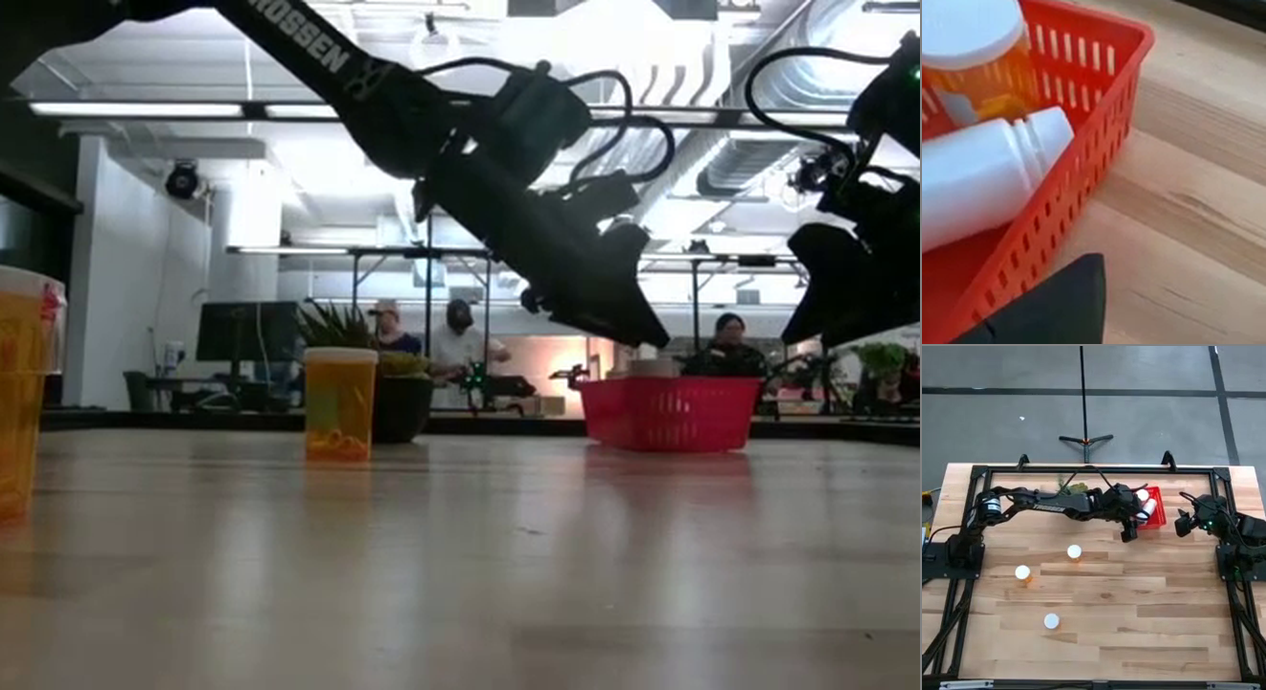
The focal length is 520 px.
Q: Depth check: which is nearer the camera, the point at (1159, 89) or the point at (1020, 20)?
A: The point at (1020, 20).
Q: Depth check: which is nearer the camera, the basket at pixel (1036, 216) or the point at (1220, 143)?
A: The basket at pixel (1036, 216).
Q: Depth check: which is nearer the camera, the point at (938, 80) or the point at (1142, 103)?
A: The point at (938, 80).
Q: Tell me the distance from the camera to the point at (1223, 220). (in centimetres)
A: 22 centimetres.
